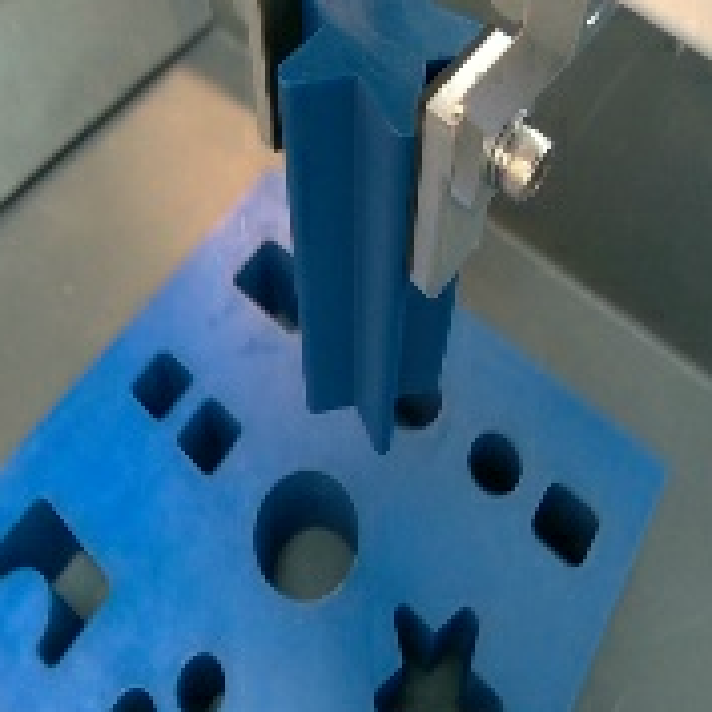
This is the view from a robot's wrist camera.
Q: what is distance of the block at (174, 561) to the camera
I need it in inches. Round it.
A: 10 inches
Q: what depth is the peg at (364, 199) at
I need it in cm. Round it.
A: 13 centimetres
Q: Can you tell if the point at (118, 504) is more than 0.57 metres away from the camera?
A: No
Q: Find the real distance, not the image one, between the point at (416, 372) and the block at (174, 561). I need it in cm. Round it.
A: 13 centimetres
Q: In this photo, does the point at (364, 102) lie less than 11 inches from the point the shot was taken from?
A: Yes
